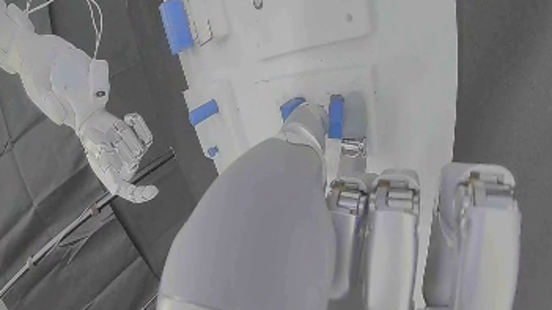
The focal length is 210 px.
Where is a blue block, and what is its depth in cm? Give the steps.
Position in the image: (172, 11)
Edges: (169, 1), (182, 50)
Span in the image = sqrt((182 - 169)^2 + (50 - 1)^2) = 51 px
True span: about 6.0 cm
Distance from the camera = focal length * true span / span in the image = 210 * 6.0 / 51 = 24.7 cm
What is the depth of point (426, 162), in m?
0.130
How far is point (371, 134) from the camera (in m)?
0.144
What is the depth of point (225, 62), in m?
0.238
